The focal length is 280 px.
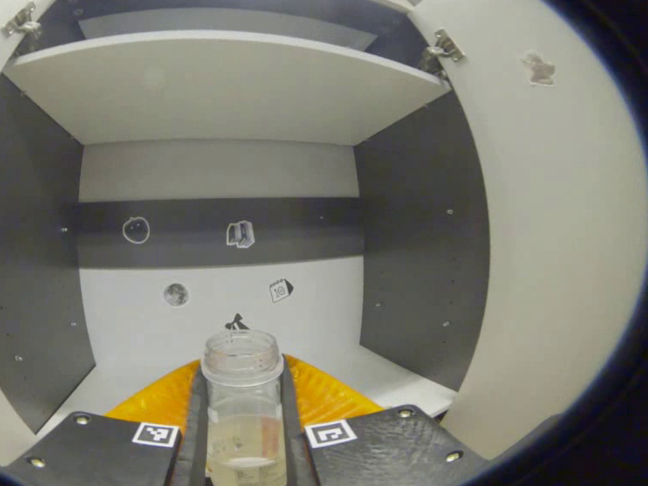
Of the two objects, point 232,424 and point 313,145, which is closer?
point 232,424

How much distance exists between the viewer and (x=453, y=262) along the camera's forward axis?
33.9cm

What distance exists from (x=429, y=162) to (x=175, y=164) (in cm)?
39.6

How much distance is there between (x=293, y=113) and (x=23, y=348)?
486 mm

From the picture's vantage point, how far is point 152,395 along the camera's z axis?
0.087m

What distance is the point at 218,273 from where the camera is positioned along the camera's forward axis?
41.9 cm

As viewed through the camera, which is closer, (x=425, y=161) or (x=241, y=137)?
(x=425, y=161)

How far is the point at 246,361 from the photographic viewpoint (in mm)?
116

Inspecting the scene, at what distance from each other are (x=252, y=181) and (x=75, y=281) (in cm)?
35.6

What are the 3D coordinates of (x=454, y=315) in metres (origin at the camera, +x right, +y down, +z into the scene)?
(0.183, 0.110, 0.333)

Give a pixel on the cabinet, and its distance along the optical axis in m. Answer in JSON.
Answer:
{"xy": [223, 251], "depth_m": 0.422}

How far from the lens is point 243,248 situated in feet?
1.433

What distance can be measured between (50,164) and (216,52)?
27.3 cm

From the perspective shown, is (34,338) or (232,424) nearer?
(232,424)

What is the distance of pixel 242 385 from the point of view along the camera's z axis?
0.108 metres

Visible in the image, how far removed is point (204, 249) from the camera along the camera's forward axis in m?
0.408

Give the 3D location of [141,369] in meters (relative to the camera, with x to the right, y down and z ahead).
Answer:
(-0.293, 0.267, 0.359)

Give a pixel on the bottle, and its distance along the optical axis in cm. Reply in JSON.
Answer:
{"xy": [245, 423], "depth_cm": 9.7}

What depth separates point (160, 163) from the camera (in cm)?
37.1
